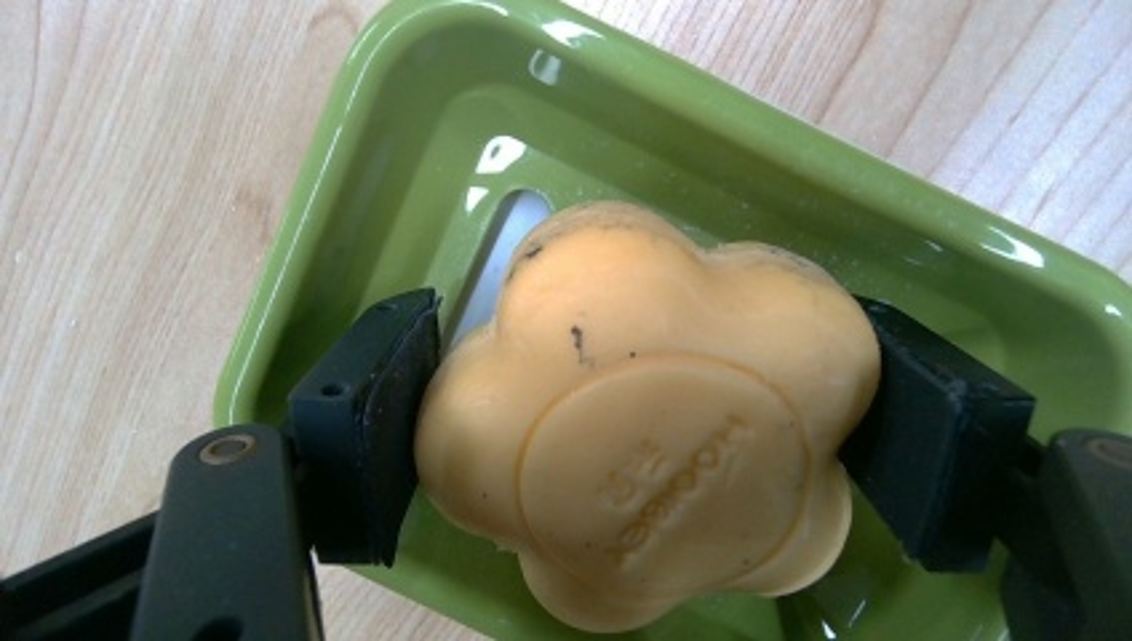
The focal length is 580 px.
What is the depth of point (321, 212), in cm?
8.5
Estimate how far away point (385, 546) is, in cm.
7.1
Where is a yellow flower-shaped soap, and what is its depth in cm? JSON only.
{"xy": [642, 409], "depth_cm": 6.1}
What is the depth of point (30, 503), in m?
0.134
